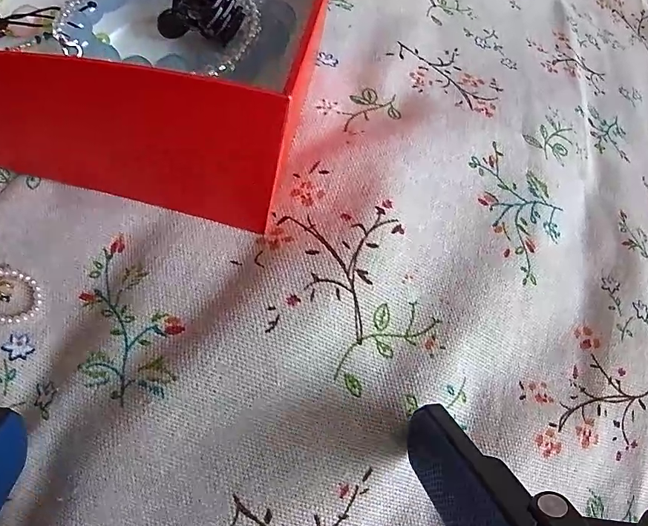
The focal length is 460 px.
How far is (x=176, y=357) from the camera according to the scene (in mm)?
116

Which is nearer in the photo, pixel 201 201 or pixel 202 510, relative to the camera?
pixel 202 510

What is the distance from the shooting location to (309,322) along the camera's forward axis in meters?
0.13

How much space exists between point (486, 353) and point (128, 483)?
0.359ft

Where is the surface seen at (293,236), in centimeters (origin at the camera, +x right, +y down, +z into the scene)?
(-0.9, -0.8, 13.9)

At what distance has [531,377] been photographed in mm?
136

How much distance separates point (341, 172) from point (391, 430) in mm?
84

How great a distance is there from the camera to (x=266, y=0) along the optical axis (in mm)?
132

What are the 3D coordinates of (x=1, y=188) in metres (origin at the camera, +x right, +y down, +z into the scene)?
(-0.111, -0.028, 0.130)

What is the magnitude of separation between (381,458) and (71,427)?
0.274ft

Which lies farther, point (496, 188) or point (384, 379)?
point (496, 188)

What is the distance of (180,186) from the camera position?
0.13 m

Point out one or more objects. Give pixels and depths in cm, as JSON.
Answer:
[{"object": "open red cardboard box", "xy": [84, 127], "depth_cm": 10.8}]

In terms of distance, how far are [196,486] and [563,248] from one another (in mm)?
153

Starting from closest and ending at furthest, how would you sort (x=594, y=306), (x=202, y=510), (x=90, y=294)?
(x=202, y=510)
(x=90, y=294)
(x=594, y=306)

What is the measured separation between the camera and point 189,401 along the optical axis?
111 millimetres

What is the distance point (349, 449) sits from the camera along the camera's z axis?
0.373ft

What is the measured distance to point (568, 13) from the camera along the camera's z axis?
0.847ft
